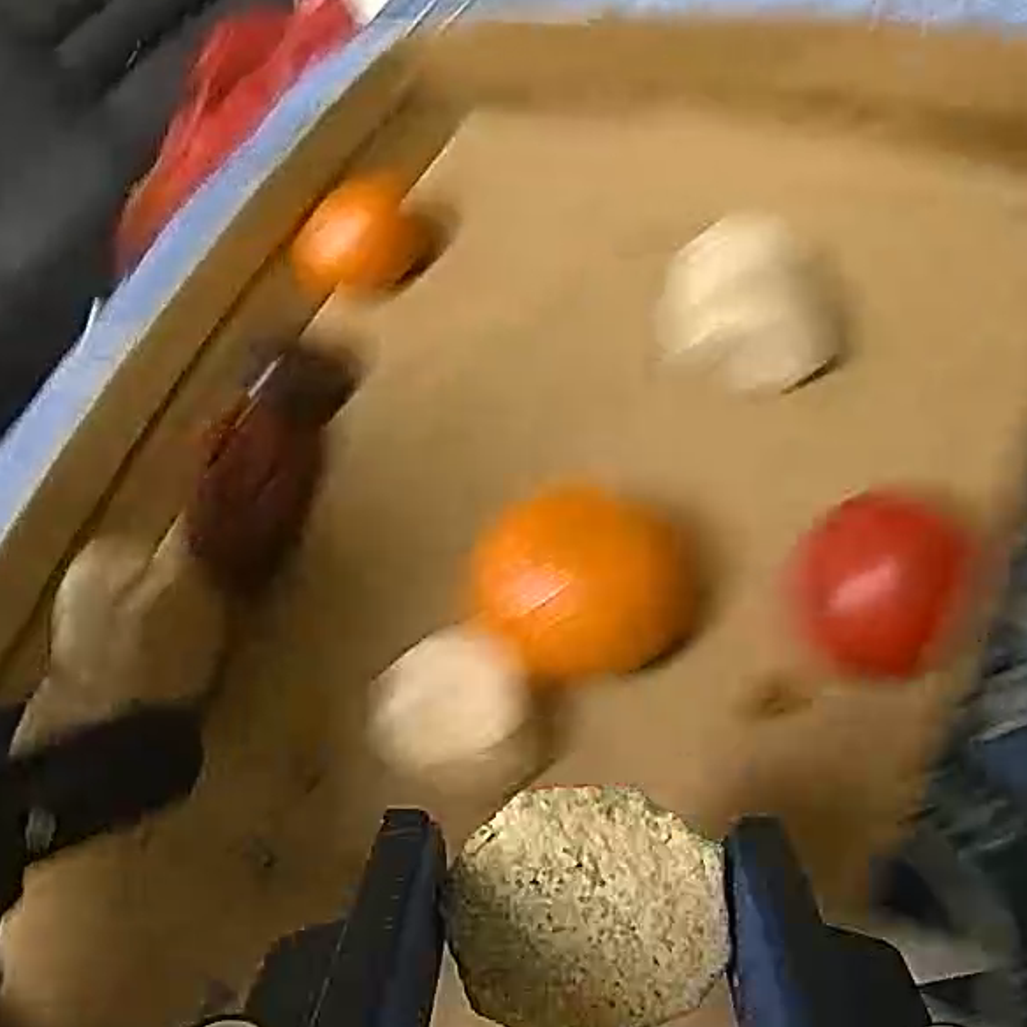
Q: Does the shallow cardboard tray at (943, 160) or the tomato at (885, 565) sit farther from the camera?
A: the shallow cardboard tray
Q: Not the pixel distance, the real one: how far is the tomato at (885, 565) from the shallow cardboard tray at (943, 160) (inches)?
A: roughly 4.7 inches
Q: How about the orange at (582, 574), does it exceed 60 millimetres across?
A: no
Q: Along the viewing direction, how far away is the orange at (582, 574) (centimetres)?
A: roughly 18.3 centimetres
